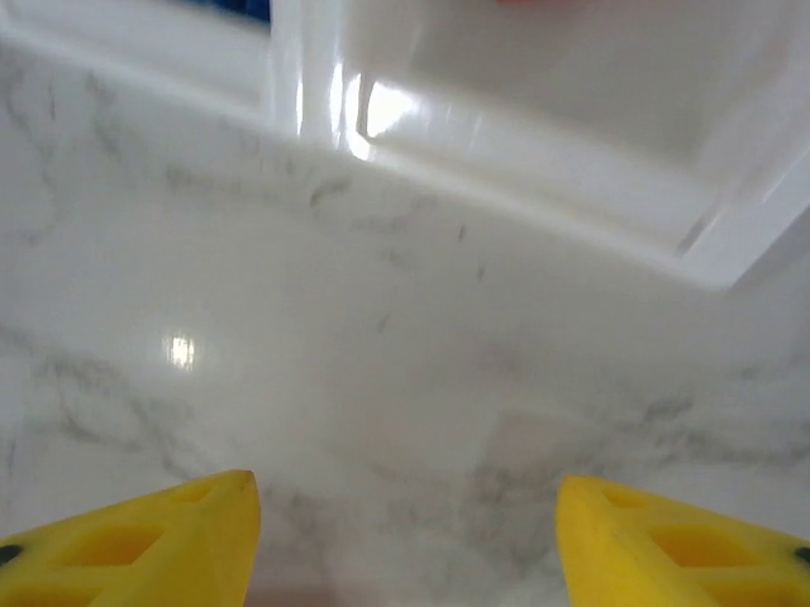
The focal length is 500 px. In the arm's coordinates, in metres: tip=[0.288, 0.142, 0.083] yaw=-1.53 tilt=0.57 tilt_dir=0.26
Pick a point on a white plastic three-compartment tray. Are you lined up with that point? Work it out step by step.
White plastic three-compartment tray: at (630, 127)
Going straight down, the gripper lands at: (438, 445)
Gap right in the picture: about 0.062 m
Gap up in the picture: about 0.103 m
Picture right, in the arm's axes = (cos(yaw), sin(yaw)) = (cos(-1.53), sin(-1.53)) = (0.041, -0.999)
Picture up, in the arm's axes = (-sin(yaw), cos(yaw)) = (0.999, 0.041)
Move = gap right * picture right + gap up * picture up = 0.062 * (0.041, -0.999) + 0.103 * (0.999, 0.041) = (0.105, -0.058) m
New position = tip + move = (0.288, 0.142) + (0.105, -0.058) = (0.393, 0.084) m
Distance to move = sqrt(0.105^2 + (-0.058)^2) = 0.120 m
Lined up (within 0.02 m)? 0.120 >= 0.02, so no
